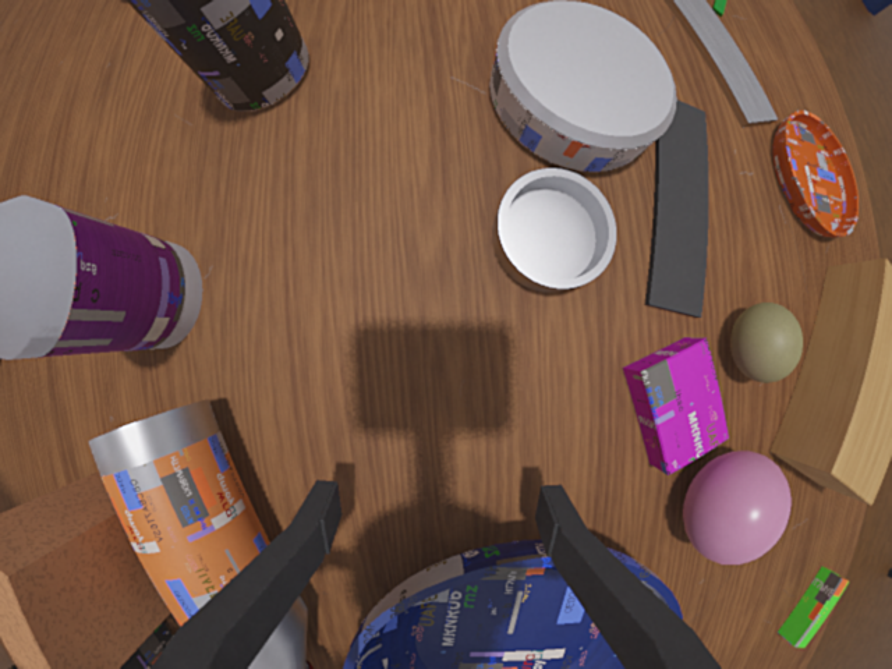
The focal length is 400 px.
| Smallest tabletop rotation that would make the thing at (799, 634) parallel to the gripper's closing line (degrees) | 62 degrees |
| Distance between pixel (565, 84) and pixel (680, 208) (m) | 0.084 meters |
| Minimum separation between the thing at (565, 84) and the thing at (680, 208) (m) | 0.005 meters |
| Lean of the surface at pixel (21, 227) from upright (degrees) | 27 degrees |
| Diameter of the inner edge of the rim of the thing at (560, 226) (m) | 0.043 meters |
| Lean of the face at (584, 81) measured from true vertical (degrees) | 90 degrees |
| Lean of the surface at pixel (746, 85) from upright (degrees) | 90 degrees |
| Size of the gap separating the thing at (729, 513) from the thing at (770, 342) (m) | 0.034 meters |
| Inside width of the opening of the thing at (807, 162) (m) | 0.081 meters |
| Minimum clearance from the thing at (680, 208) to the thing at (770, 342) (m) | 0.019 meters |
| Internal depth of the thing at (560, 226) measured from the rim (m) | 0.015 meters |
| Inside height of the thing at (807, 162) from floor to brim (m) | 0.013 meters |
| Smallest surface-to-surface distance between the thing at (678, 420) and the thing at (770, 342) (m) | 0.018 meters |
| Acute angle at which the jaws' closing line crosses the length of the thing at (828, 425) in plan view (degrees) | 64 degrees |
